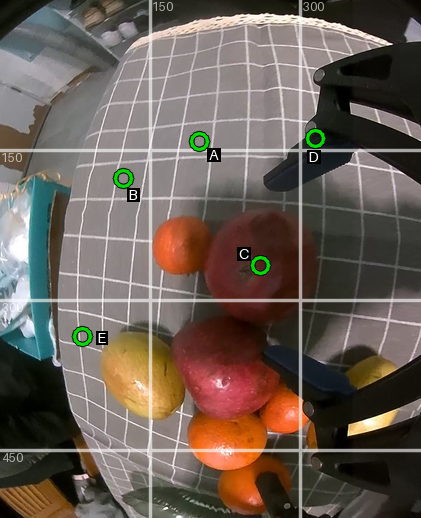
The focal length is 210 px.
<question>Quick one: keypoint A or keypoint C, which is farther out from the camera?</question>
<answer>The farther one is keypoint A.</answer>
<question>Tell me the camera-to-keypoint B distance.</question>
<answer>Approximately 19 centimeters.</answer>
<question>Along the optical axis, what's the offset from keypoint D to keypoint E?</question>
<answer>About 13 centimeters.</answer>
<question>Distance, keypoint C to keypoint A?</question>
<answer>Around 14 centimeters, point to point.</answer>
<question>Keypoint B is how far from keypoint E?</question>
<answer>About 18 centimeters, straight-line.</answer>
